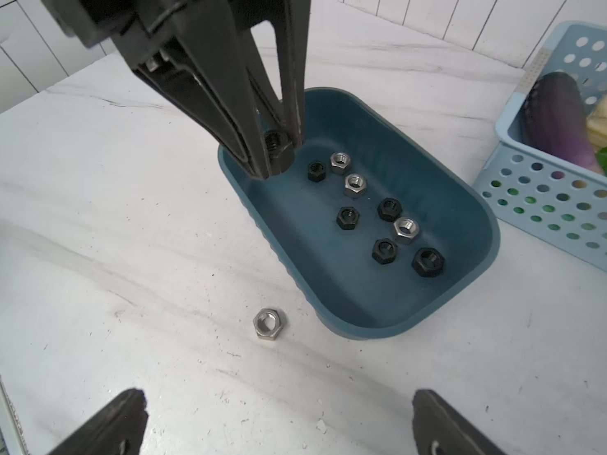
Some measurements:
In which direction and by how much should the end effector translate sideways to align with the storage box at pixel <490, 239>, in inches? Right 6.3 inches
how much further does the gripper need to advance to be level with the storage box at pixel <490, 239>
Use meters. 0.131 meters
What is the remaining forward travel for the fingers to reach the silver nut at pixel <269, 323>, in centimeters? 13.8 centimeters
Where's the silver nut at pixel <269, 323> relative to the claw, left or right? Left
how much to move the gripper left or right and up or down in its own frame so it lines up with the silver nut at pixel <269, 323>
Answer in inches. Left 0.4 inches; down 3.4 inches
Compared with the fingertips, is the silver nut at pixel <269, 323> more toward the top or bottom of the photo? Top
